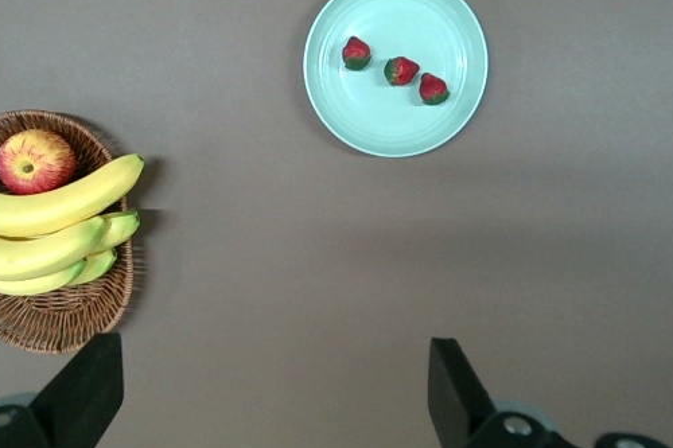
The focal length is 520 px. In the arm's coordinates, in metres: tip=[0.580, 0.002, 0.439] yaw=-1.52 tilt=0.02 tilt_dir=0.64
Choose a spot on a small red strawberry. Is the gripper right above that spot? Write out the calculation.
Small red strawberry: at (400, 70)
Where the gripper would land: (306, 197)
Gap right in the image ≈ 0.103 m
Gap up in the image ≈ 0.139 m
Image right, in the arm's axes = (cos(yaw), sin(yaw)) = (cos(-1.52), sin(-1.52)) = (0.051, -0.999)
Image up, in the arm's axes = (-sin(yaw), cos(yaw)) = (0.999, 0.051)
Move = gap right × image right + gap up × image up = 0.103 × (0.051, -0.999) + 0.139 × (0.999, 0.051) = (0.144, -0.096) m
Target = tip + move = (0.580, 0.002) + (0.144, -0.096) = (0.724, -0.094) m
Length of the move = √(0.144² + (-0.096)²) = 0.173 m
Lined up (within 0.02 m)? 0.173 ≥ 0.02, so no
